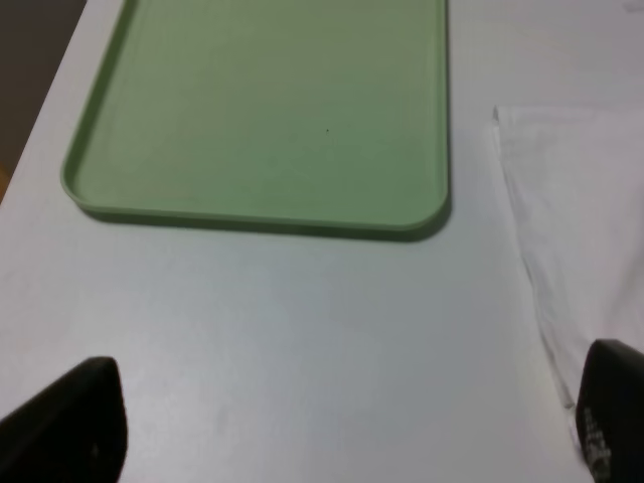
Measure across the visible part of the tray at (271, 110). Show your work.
Real size ~ 24.0 cm
Edges: (79, 120), (448, 120)
Size in the image = 448 - 79 = 369 px
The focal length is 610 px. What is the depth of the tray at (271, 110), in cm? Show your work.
Depth = focal length * real size / size in the image = 610 * 24.0 / 369 = 39.7 cm
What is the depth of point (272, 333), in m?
0.333
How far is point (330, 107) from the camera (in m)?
0.406
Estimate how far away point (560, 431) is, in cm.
10.3
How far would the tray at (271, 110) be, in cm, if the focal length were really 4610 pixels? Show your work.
Depth = focal length * real size / size in the image = 4610 * 24.0 / 369 = 299.8 cm
